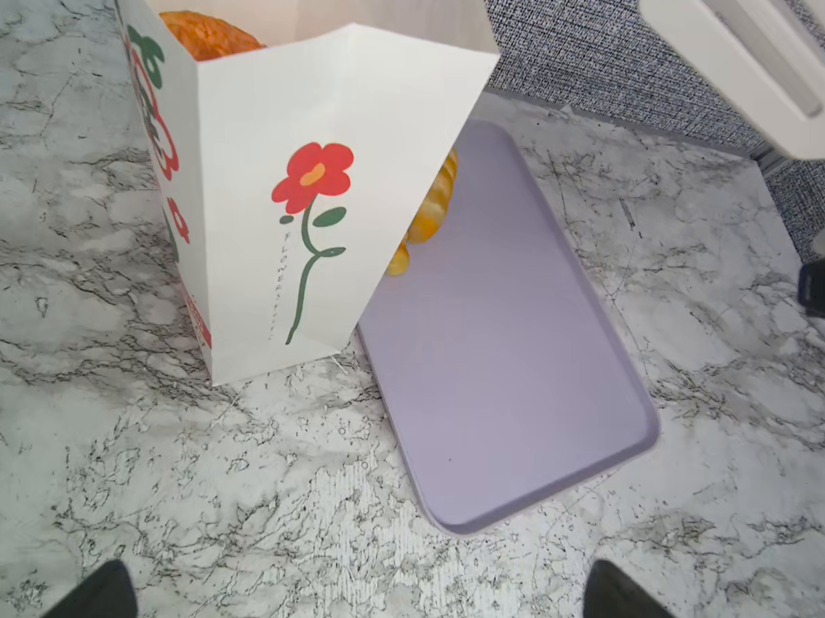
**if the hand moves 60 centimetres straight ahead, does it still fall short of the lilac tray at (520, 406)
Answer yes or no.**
no

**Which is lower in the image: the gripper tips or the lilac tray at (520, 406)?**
In the image, the gripper tips appear lower than the lilac tray at (520, 406).

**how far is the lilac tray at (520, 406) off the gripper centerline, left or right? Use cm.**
My estimate is 15.6 centimetres right.

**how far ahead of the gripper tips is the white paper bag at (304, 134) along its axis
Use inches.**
Approx. 4.8 inches.

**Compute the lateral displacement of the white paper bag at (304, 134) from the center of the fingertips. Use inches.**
Around 0.6 inches left.

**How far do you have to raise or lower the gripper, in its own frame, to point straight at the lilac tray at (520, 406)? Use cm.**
Go 16.6 centimetres down.

